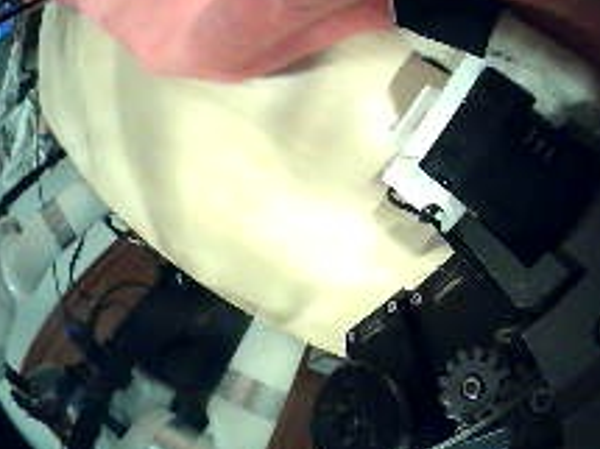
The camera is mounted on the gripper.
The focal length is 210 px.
Quick check: how far is the worktop near (221, 174) from point (249, 230)? (Unit: cm)
Answer:
4.7 centimetres.
Out of the worktop near (221, 174) and point (202, 93), which is closer in?
Answer:
Point (202, 93).
How far is point (420, 79) from me, looking through this camera? (Unit: cm)
Answer:
6.2 centimetres.
Depth to point (163, 202), please. (Unit: cm)
Answer:
19.1 centimetres.
